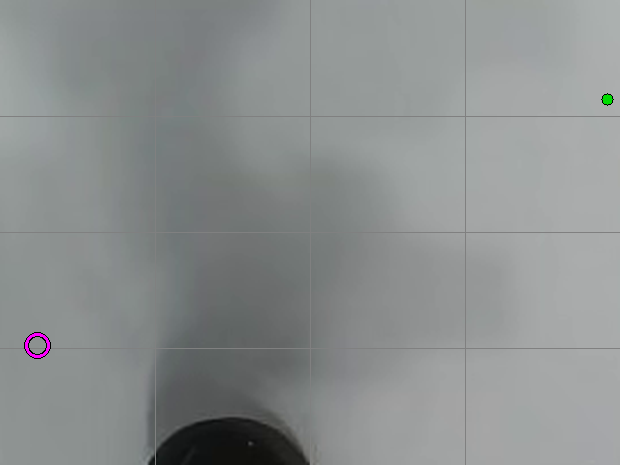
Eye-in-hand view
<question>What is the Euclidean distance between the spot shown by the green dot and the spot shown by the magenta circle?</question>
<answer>14.8 cm.</answer>
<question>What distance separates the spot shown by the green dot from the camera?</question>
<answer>30.5 cm.</answer>
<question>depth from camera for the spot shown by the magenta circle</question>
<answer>34.1 cm.</answer>
